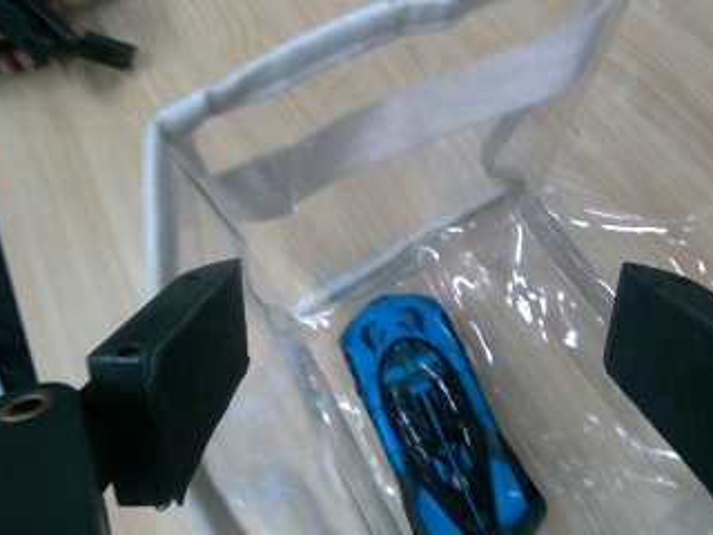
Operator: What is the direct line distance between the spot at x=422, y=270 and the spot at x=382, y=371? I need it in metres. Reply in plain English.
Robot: About 0.079 m, straight-line.
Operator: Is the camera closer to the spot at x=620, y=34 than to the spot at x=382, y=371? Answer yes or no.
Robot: no
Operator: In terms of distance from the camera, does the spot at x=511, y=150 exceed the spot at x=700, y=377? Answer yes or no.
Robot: yes
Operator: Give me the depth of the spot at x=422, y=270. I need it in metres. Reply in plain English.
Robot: I'd say 0.323 m.
